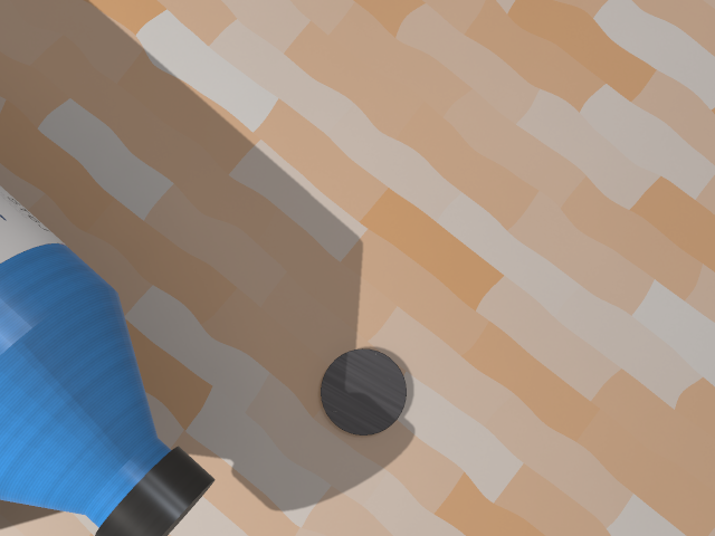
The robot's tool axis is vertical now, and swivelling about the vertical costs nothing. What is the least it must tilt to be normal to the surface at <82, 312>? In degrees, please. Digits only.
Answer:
62
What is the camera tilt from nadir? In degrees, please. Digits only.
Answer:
6
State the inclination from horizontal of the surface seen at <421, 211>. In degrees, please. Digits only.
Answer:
0
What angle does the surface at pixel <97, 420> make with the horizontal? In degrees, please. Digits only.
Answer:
42
